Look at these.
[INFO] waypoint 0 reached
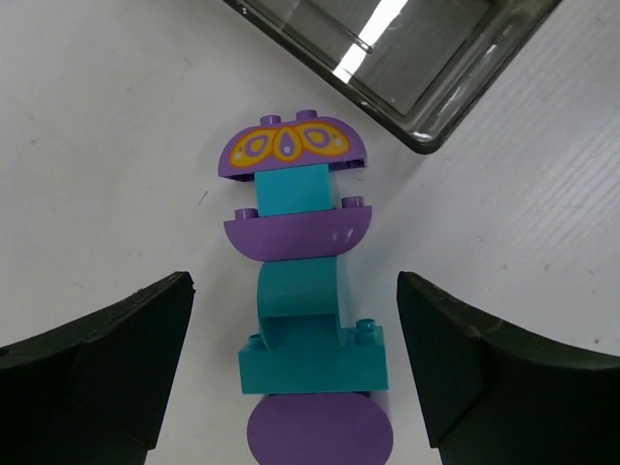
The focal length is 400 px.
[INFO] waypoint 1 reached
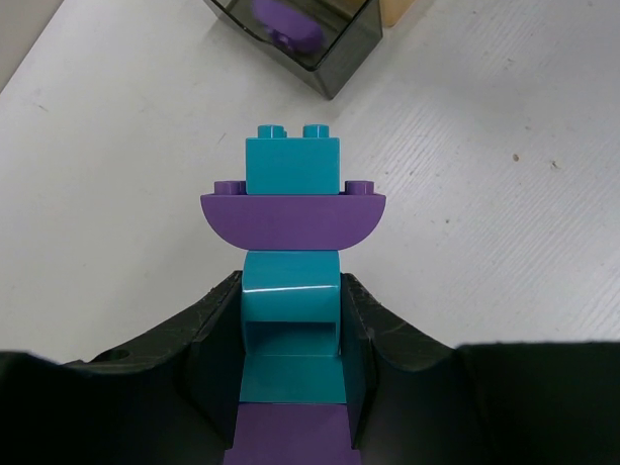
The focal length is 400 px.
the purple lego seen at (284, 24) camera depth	35.8 centimeters
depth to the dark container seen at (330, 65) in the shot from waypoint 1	30.1 centimeters
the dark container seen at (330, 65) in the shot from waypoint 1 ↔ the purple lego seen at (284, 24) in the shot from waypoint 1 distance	9.2 centimeters
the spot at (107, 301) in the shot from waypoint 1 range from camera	38.9 centimeters
